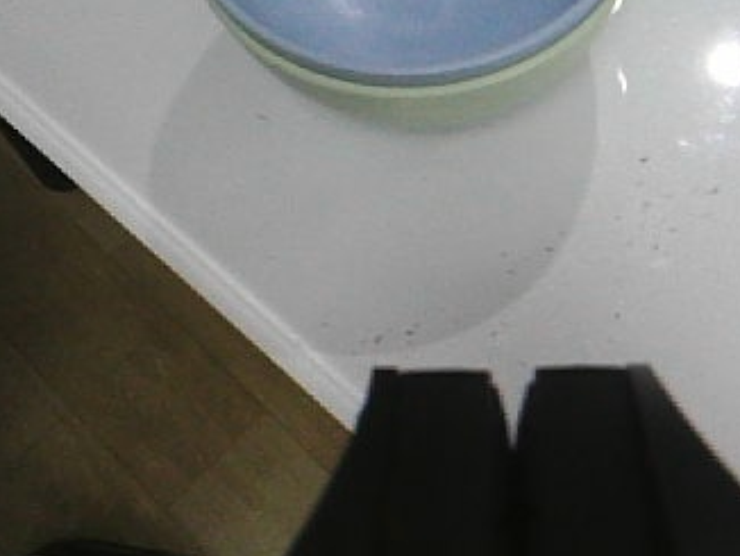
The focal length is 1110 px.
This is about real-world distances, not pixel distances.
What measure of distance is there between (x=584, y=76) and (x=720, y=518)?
0.278 metres

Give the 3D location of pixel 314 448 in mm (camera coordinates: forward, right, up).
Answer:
(1107, -51, -161)

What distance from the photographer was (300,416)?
3.675ft

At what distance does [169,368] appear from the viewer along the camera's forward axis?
1.157 meters

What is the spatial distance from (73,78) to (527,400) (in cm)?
29.6

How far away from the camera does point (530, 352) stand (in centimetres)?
32.0

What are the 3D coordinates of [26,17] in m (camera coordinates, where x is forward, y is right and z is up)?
(0.387, -0.116, 0.089)

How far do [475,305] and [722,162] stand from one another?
89 mm

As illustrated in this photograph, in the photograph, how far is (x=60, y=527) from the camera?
1.116m

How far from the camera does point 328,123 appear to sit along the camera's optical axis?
1.167ft

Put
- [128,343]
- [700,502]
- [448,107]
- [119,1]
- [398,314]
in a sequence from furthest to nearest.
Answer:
1. [128,343]
2. [119,1]
3. [398,314]
4. [448,107]
5. [700,502]

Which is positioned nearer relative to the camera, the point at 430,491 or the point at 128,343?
the point at 430,491

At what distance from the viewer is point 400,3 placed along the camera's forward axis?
349 mm

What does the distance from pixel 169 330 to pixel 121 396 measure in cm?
7.6

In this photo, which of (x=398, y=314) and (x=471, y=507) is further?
(x=398, y=314)

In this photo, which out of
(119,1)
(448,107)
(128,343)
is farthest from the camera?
(128,343)

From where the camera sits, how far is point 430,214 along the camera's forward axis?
339mm

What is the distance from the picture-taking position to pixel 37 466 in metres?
1.140

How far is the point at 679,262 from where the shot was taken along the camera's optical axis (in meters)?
0.323

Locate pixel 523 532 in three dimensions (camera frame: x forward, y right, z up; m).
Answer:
(0.096, 0.013, -0.021)

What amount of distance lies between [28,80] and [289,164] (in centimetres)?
9.5

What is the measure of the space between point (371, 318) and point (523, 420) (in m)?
0.222

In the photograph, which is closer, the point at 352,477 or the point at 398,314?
the point at 352,477
